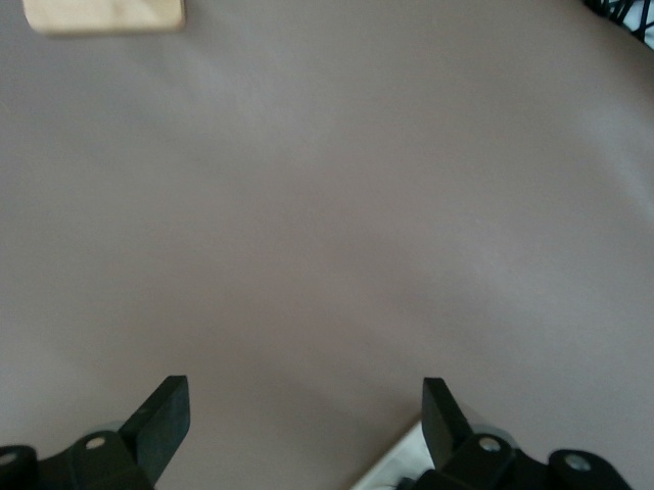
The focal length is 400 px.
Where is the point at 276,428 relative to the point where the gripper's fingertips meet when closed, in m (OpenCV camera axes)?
(-0.057, 0.163, 0.332)

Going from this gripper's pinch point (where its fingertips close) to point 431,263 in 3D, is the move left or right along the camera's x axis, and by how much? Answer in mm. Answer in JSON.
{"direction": "right", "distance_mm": 127}

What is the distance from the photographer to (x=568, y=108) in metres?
0.419

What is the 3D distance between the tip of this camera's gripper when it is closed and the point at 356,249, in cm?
29.8

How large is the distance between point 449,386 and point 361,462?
0.151 m

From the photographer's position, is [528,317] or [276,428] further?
[276,428]

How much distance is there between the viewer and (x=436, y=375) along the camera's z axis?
479mm

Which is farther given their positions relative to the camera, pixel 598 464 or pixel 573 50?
pixel 573 50

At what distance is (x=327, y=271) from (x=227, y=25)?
0.933 ft

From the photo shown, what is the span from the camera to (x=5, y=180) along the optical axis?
0.446 meters

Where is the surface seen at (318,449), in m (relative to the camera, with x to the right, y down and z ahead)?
(-0.015, 0.255, 0.500)

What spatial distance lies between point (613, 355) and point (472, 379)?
6.65 inches

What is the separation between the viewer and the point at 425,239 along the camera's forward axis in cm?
44.9

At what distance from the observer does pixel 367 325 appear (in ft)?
1.539

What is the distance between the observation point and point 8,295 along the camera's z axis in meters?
0.471

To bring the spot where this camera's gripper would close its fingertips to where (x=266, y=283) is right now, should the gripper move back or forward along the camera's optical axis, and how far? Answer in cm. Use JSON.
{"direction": "forward", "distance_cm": 29.8}

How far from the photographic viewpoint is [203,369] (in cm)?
48.3

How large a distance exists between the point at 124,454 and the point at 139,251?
400mm

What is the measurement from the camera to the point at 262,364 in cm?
48.1

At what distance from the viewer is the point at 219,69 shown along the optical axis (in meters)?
0.420

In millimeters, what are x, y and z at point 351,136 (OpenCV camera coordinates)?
(22, -123, 430)

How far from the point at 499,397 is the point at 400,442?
134 millimetres

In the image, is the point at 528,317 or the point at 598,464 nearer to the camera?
the point at 598,464

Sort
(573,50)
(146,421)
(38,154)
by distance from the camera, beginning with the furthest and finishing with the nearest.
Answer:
(38,154) > (573,50) > (146,421)

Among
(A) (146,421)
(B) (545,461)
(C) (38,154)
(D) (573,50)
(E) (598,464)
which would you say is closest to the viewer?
(E) (598,464)

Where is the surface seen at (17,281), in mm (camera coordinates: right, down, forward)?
(-372, 38, 467)

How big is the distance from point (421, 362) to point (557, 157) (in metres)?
0.278
